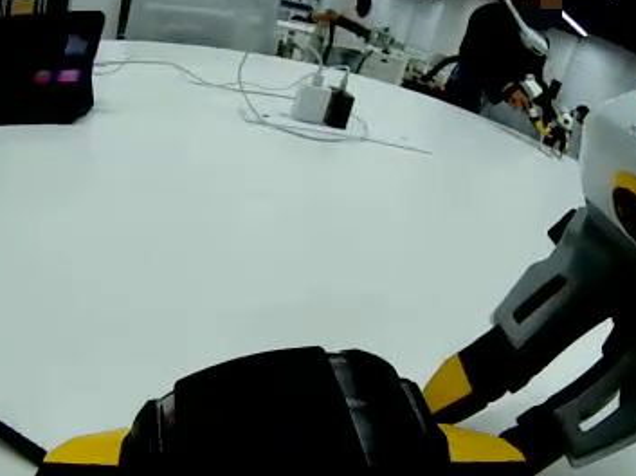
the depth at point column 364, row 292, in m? That's 0.26 meters.
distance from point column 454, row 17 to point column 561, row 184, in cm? Just about 622 centimeters.
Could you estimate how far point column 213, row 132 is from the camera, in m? I'd estimate 0.41 meters.
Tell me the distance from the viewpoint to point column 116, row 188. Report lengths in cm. I'd say 27 centimeters.
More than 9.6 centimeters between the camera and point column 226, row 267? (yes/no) Yes
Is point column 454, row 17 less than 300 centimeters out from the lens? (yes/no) No
